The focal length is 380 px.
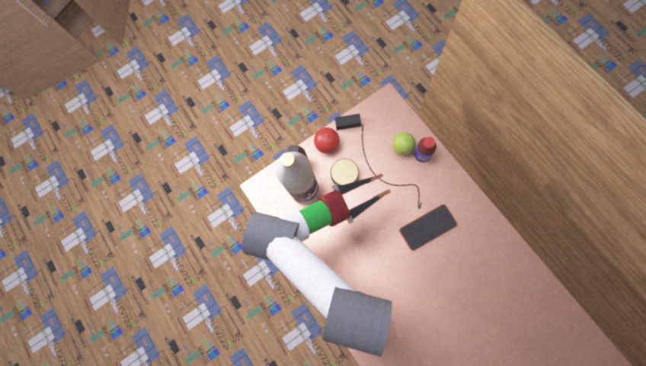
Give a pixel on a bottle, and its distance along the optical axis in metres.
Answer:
(425, 149), 1.052 metres

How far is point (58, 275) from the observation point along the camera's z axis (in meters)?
1.810

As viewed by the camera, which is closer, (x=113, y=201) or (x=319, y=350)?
(x=319, y=350)

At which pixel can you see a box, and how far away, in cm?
(347, 121), 115.2 cm

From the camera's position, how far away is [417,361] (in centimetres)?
100.7

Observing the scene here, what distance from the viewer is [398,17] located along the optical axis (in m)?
1.995

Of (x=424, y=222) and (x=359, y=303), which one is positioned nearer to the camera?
(x=359, y=303)

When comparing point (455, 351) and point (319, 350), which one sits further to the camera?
point (319, 350)

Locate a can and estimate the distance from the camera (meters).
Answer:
[344, 171], 1.112 meters

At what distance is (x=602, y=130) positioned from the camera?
91.1 cm

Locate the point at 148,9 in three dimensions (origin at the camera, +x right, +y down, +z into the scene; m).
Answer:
(-0.979, -0.970, 2.139)

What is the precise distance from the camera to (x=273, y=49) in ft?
6.594

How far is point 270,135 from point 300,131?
0.489 feet

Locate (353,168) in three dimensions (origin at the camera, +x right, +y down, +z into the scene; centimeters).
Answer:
(8.8, -4.1, 111.2)

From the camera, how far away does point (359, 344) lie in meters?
0.613

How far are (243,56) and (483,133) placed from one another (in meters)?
1.279

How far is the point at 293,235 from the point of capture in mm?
763

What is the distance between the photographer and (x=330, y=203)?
839mm

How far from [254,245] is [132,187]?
1.379m

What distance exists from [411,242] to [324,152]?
1.183 ft
